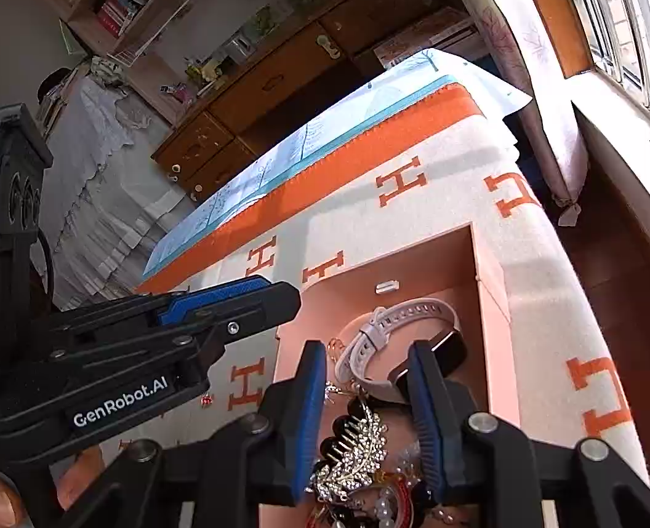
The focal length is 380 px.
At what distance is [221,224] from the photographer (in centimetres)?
54.0

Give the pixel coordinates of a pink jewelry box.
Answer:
(488, 260)

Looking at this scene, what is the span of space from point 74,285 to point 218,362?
209.2 cm

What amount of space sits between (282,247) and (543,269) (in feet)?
0.861

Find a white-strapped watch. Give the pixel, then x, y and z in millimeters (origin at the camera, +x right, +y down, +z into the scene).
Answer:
(396, 322), at (43, 36, 226)

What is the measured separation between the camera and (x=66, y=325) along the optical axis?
147mm

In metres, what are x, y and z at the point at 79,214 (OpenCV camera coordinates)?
(-1.224, -0.230, 1.564)

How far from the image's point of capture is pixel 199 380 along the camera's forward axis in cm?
10.7

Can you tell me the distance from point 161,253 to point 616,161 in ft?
3.053

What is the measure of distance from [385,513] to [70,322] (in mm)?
178

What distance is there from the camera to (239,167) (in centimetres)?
136.6

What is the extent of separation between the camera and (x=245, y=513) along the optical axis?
0.055 m

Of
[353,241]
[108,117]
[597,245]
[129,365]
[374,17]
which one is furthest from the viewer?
[108,117]

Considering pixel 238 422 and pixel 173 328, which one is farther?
pixel 173 328

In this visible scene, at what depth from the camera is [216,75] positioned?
4.709 feet

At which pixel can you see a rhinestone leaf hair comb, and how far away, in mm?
[359,451], 178 mm

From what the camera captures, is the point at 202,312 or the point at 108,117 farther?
the point at 108,117

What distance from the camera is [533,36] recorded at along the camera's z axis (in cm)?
52.3

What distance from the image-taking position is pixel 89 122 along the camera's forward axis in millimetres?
1313

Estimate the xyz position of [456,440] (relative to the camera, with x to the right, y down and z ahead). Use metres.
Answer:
(0.028, 0.039, 0.073)
